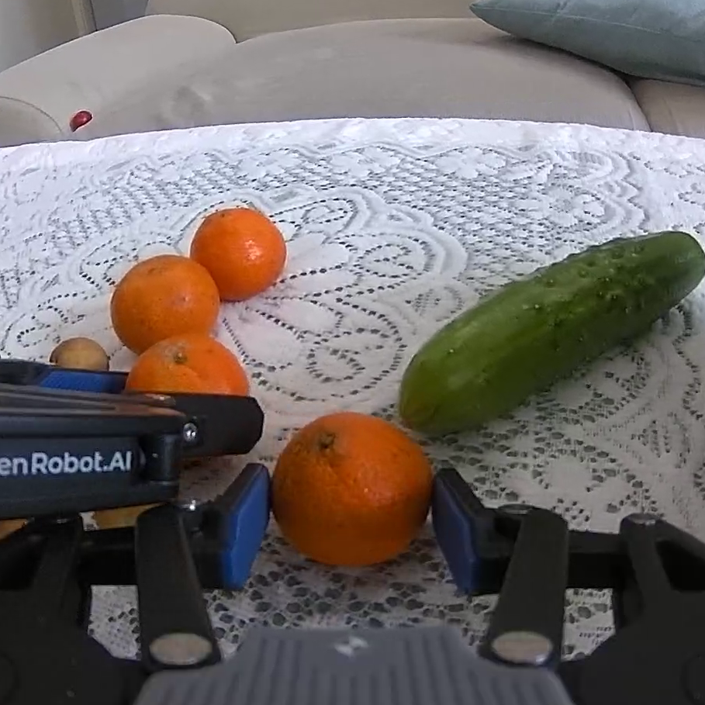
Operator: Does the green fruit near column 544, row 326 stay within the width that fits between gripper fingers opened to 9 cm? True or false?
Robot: True
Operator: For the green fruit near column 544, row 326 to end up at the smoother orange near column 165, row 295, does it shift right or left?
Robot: Left
